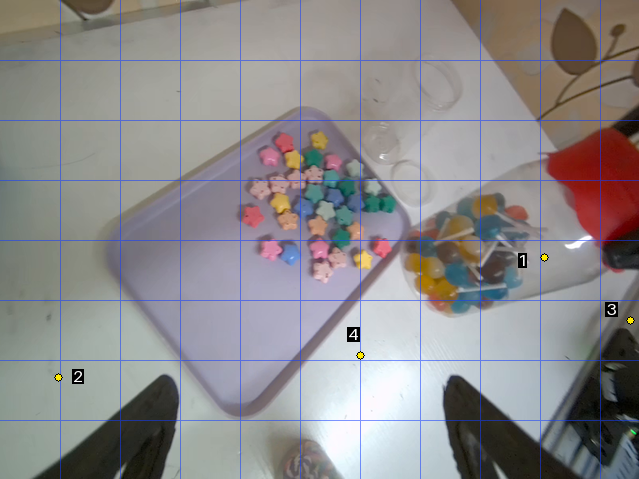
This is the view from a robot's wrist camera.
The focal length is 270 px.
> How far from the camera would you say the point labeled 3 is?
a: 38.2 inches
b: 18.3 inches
b: 18.3 inches
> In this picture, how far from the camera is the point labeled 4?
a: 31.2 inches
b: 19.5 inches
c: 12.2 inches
c: 12.2 inches
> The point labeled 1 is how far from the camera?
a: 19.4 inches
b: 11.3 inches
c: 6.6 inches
c: 6.6 inches
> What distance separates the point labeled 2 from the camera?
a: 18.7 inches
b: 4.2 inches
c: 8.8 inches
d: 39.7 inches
c: 8.8 inches
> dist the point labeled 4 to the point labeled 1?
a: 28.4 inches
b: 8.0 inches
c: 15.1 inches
b: 8.0 inches
